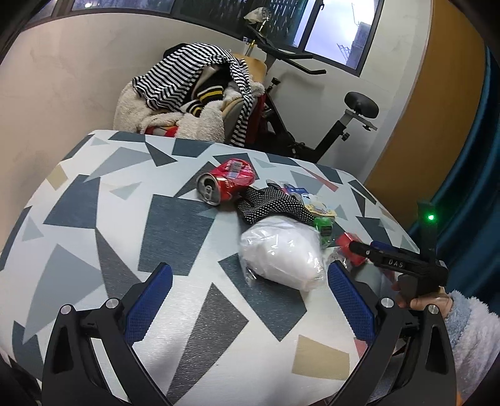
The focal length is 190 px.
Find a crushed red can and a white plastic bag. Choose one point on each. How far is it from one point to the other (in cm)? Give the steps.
Crushed red can: pixel (217, 186), depth ≈ 28.7 cm
White plastic bag: pixel (280, 248), depth ≈ 20.4 cm
Difference across the image ≈ 11.1 cm
Depth difference = 28.7 − 20.4 = 8.3 cm
Total distance = √(difference across the image² + depth difference²) = √(11.1² + 8.3²) = 13.9 cm
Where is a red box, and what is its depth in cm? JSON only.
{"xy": [344, 240], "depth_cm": 27.5}
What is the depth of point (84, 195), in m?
0.239
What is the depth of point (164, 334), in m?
0.149
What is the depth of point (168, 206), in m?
0.288
